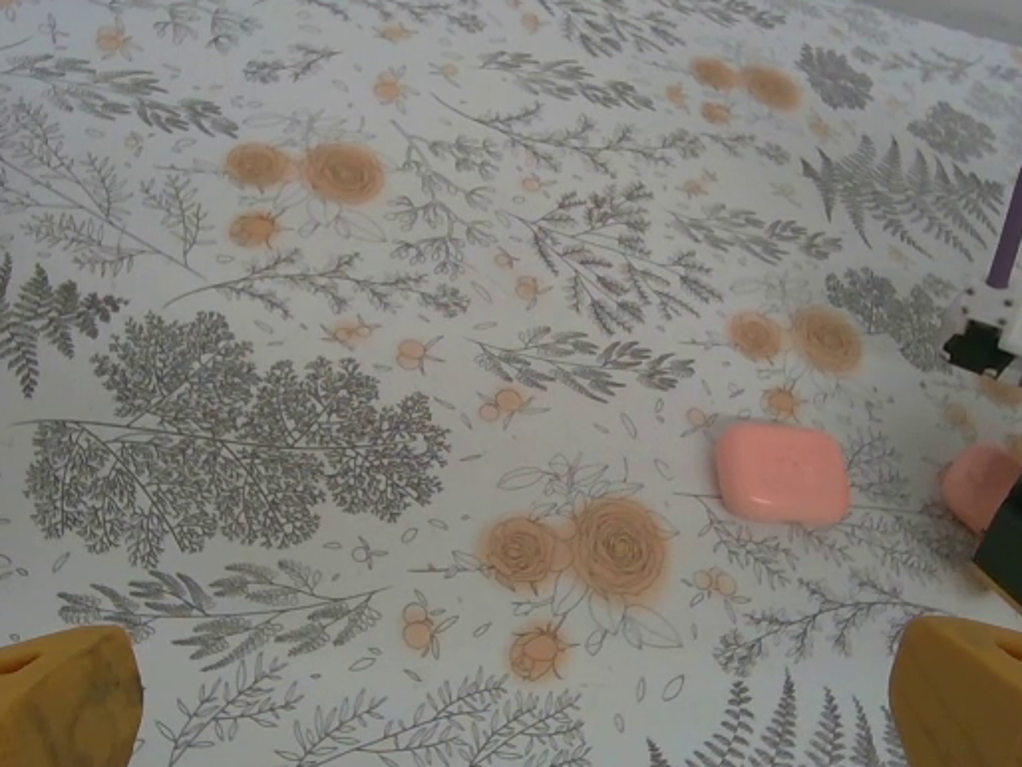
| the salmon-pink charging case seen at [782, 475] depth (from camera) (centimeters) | 33.7 |
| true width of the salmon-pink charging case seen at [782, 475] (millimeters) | 59 |
